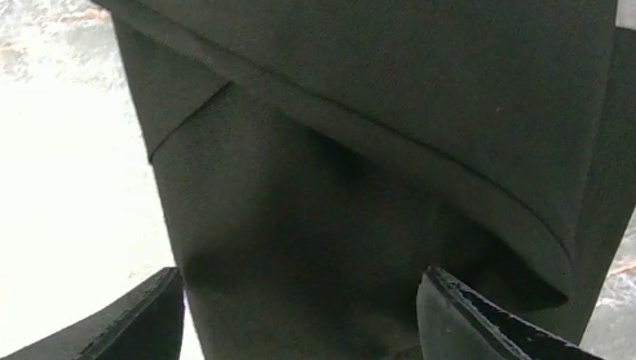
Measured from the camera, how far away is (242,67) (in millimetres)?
135

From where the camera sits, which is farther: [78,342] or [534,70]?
[534,70]

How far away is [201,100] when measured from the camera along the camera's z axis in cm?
14.2

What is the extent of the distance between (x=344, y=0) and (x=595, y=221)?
8.3 centimetres

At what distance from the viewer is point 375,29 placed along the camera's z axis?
129mm

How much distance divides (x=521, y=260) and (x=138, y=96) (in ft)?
0.355

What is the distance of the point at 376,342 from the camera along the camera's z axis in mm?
147

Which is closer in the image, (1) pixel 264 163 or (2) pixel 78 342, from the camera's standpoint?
(2) pixel 78 342

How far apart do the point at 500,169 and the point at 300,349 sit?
0.070 meters

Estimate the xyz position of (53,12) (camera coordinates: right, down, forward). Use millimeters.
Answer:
(-76, -48, 161)

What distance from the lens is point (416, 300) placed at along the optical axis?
0.476 ft

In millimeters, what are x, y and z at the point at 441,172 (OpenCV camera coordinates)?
(29, -2, 133)

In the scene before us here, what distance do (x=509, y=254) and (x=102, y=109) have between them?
0.121 metres

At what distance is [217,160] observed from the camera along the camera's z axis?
14.4 centimetres

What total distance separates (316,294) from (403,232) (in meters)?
0.028

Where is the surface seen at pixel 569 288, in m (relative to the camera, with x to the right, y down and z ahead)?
(0.064, 0.028, 0.141)

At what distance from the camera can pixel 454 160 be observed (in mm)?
132

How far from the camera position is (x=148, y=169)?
6.51 inches

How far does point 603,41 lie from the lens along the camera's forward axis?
13.1 cm

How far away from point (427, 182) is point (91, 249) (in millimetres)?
108
